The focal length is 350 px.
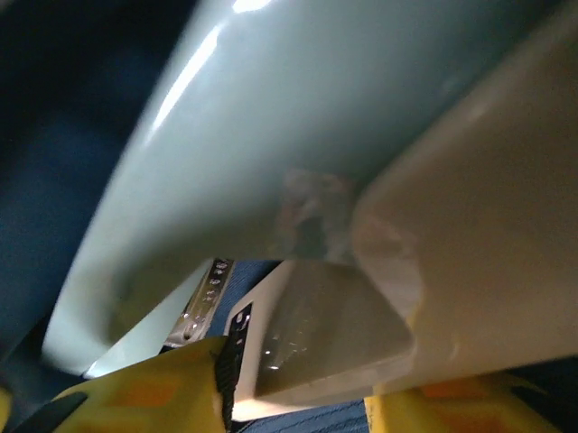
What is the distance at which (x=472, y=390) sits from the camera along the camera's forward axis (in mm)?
61

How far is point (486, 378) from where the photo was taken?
6.5 cm

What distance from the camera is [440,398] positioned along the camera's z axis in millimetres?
60

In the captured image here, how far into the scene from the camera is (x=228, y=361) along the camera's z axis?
3.38 inches

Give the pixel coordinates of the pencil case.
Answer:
(299,118)

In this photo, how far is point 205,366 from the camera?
0.07 metres

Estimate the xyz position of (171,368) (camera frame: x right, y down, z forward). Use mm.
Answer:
(-25, 31, 72)

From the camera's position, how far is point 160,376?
70 millimetres

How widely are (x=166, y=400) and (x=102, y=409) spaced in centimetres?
1.0

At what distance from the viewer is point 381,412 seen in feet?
0.22

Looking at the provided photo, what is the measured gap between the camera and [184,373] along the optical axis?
0.228 feet

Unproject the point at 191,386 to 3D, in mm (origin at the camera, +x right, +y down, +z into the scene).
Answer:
(-19, 32, 65)
